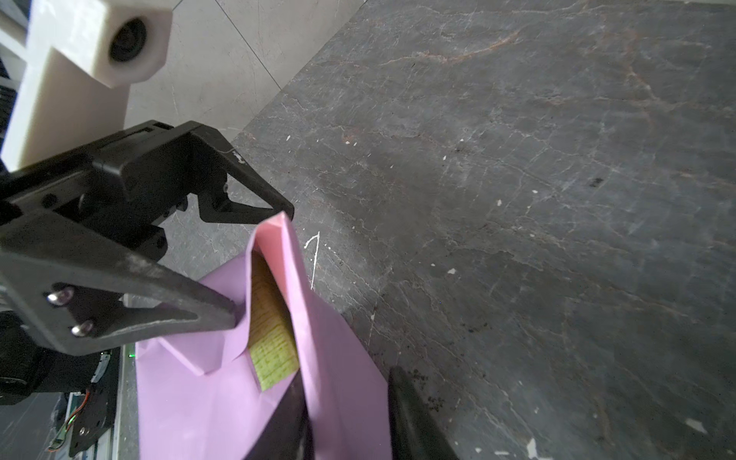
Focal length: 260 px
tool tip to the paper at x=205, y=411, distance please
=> 7 cm.
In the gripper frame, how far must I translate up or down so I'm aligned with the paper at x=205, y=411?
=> 3 cm down.
